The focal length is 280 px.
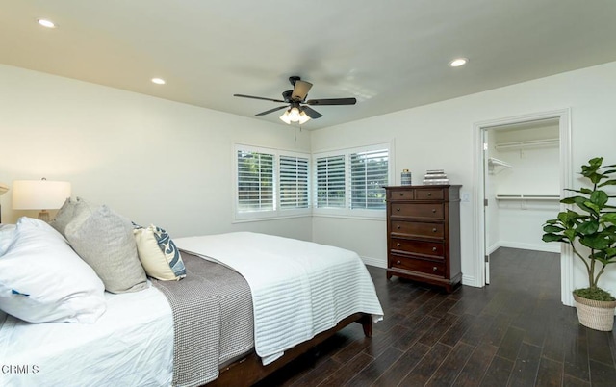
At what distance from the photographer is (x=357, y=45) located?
96.0 inches

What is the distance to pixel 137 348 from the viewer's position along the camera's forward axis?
123cm

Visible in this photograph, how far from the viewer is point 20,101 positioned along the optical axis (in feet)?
9.27

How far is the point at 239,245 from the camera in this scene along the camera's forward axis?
2.76 m

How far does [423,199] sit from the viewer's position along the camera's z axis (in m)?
3.64

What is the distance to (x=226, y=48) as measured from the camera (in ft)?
8.15

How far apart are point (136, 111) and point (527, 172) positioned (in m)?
7.30

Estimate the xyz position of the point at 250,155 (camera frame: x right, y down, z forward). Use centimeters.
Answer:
(-98, -65, 474)

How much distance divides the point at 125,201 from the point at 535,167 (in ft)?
24.5

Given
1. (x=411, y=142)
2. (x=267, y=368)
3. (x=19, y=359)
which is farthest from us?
(x=411, y=142)

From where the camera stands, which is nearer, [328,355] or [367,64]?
[328,355]

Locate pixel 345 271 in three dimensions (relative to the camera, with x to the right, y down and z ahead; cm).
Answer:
(30, 65, 227)

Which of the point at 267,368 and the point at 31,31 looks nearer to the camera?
the point at 267,368

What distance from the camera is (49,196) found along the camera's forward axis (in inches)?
102

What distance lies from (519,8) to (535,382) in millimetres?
2592

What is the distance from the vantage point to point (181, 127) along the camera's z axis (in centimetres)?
394

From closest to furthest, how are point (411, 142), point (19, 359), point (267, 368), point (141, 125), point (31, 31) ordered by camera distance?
point (19, 359) → point (267, 368) → point (31, 31) → point (141, 125) → point (411, 142)

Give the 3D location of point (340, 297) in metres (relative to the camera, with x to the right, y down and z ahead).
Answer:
(0.26, 0.83, 2.20)

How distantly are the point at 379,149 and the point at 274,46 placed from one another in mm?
2763

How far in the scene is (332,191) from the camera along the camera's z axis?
5379 mm

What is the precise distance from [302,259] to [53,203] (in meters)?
2.44

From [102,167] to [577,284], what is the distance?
18.2 ft

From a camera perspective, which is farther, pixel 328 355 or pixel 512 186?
pixel 512 186
